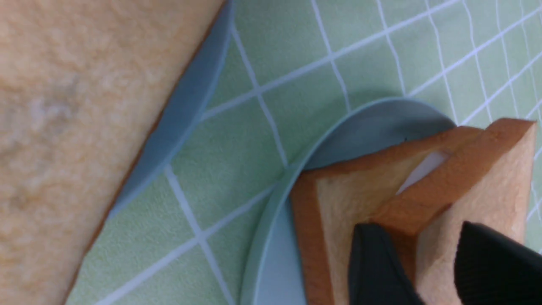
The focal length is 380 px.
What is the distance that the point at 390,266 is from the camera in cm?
9.3

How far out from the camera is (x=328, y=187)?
0.150 metres

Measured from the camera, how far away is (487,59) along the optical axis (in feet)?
0.962

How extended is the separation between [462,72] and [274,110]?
0.567 ft

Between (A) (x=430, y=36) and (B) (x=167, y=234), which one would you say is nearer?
(B) (x=167, y=234)

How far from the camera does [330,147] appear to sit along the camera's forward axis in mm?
173

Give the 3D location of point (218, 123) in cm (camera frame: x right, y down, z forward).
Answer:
(-2.1, -1.3, 14.7)

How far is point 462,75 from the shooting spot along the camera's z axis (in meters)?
0.268

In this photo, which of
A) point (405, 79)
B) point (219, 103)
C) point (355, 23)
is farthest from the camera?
point (405, 79)

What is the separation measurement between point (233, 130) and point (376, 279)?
84 millimetres

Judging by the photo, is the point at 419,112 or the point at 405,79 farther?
the point at 405,79

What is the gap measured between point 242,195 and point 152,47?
0.247 ft

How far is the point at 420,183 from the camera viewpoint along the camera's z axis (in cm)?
14.5

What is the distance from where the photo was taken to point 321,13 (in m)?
0.184

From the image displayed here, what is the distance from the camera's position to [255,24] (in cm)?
16.0

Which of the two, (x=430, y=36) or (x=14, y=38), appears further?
(x=430, y=36)

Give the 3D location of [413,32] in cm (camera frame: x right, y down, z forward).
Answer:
(8.5, -7.6, 23.3)

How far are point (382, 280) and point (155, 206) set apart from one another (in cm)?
7.9

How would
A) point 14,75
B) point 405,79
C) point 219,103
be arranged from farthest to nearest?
point 405,79 → point 219,103 → point 14,75

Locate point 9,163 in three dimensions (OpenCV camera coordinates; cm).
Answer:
(-5.2, 0.1, 7.5)

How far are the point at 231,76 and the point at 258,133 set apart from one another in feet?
0.083

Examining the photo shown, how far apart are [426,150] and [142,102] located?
134mm

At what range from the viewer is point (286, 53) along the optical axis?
17.0 cm
